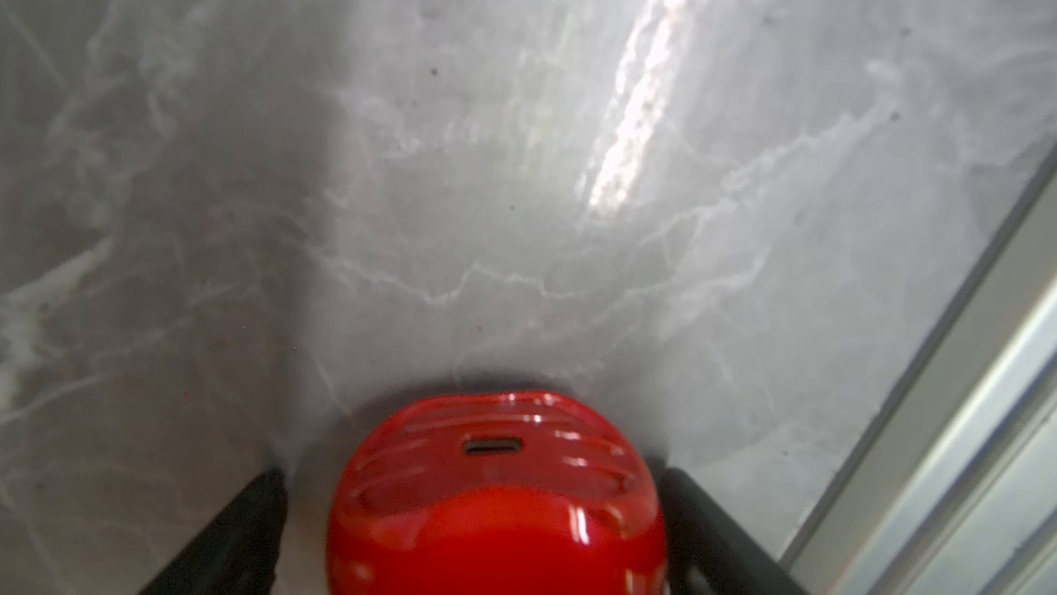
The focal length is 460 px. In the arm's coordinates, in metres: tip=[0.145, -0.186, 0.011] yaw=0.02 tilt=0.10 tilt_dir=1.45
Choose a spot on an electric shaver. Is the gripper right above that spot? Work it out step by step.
Electric shaver: pixel (495, 515)
Going straight down, the gripper lands at: (473, 488)
Error right in the picture ≈ 0.002 m
Error up in the picture ≈ 0.024 m (as if seen from straight overhead; perspective puts the point's pixel below the landing spot)
Picture right, in the arm's axes = (cos(yaw), sin(yaw)) = (cos(0.02), sin(0.02)) = (1.000, 0.020)
Picture up, in the arm's axes = (-sin(yaw), cos(yaw)) = (-0.020, 1.000)
Move = error right * picture right + error up * picture up = 0.002 * (1.000, 0.020) + 0.024 * (-0.020, 1.000) = (0.002, 0.024) m
New position = tip + move = (0.145, -0.186) + (0.002, 0.024) = (0.147, -0.162) m
Length of the move = sqrt(0.002^2 + 0.024^2) = 0.024 m
Lined up (within 0.02 m)? 0.024 >= 0.02, so no
